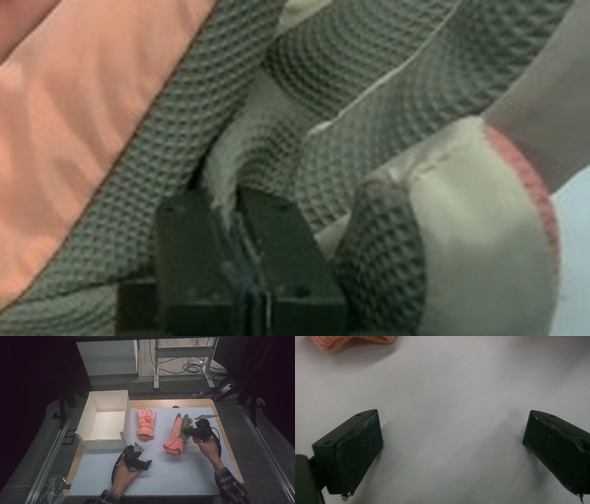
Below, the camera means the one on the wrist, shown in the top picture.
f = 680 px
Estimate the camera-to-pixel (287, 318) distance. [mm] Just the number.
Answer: 75
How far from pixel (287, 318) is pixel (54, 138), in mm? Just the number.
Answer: 63
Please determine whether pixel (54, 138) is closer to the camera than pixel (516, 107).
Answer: no
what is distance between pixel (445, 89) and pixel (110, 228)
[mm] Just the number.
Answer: 59
